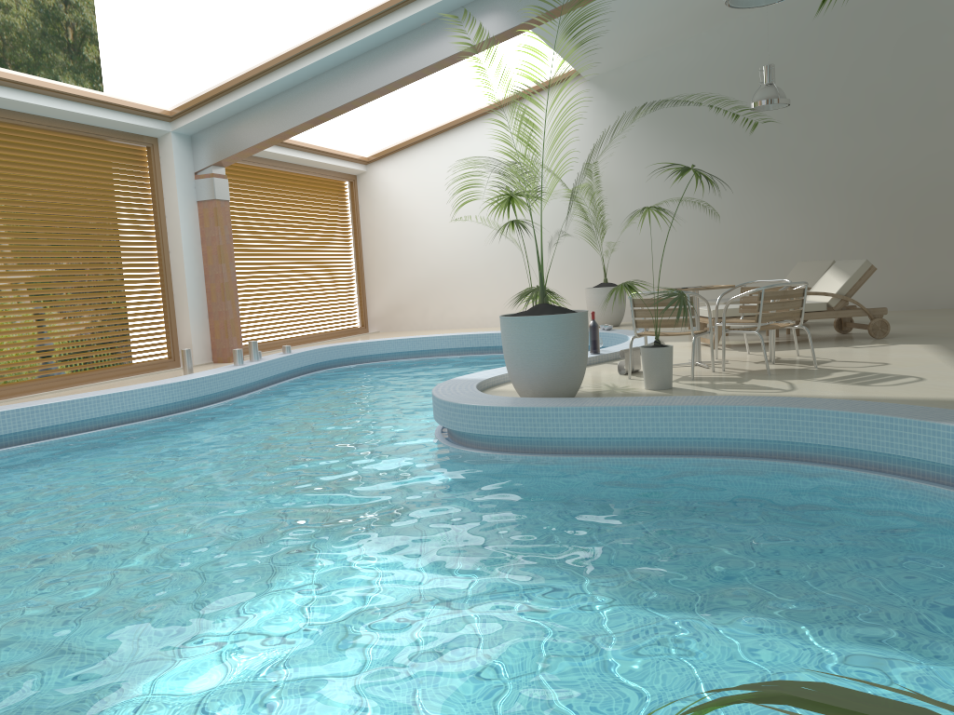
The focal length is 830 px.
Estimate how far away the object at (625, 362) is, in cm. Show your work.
Endpoints: (617, 366), (641, 361)
Physical size ≈ 21.5 cm
Size in pixels = sqrt((641 - 617)^2 + (366 - 361)^2) = 25 px
Distance = focal length * physical size / size in pixels = 830 * 21.5 / 25 = 713.8 cm
